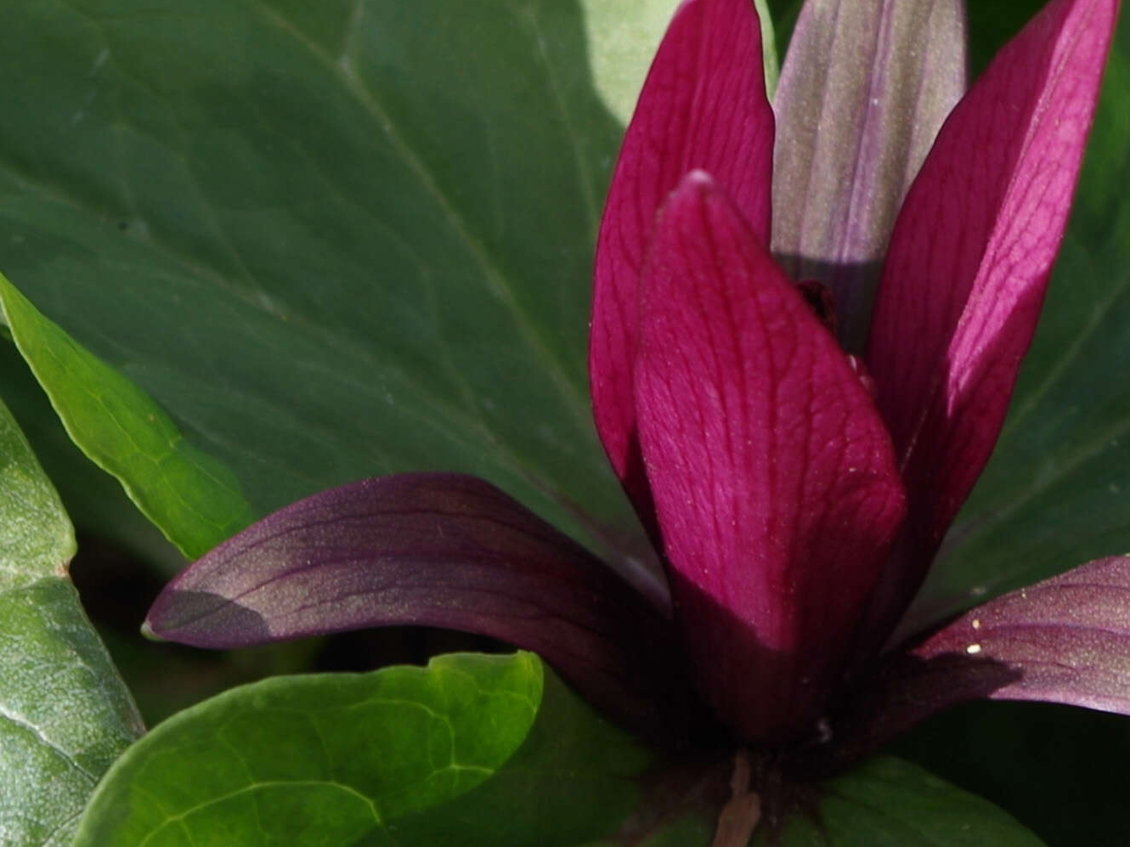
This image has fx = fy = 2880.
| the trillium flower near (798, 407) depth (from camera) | 0.17 m |
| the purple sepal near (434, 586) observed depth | 0.18 m |
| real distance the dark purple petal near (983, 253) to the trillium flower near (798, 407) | 0.02 m |
